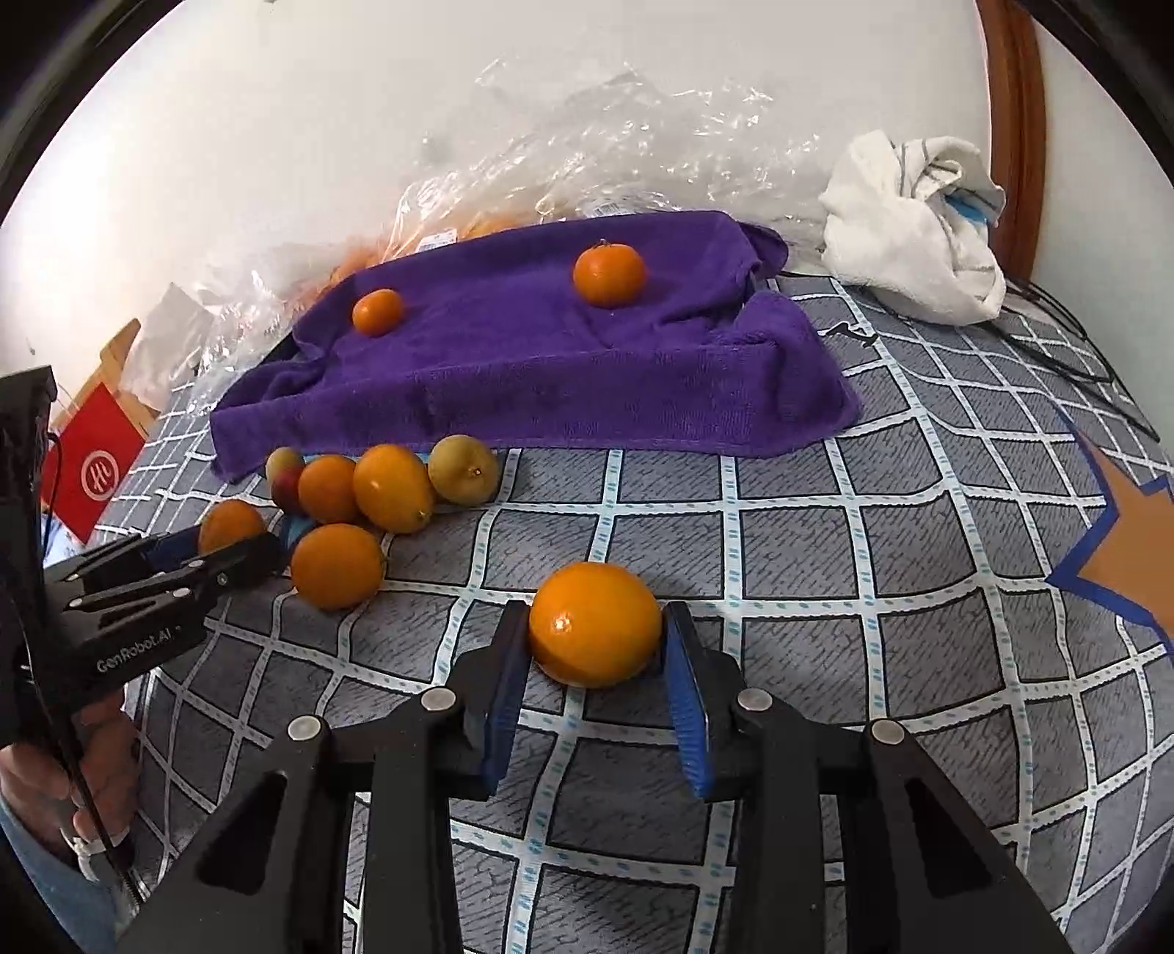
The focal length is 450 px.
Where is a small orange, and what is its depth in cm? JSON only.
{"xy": [593, 614], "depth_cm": 10.2}
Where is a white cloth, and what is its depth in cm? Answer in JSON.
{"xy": [894, 236], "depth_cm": 18.2}
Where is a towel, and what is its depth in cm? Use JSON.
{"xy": [666, 369], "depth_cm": 15.3}
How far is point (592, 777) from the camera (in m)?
0.10
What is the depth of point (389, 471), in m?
0.16
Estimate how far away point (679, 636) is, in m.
0.10
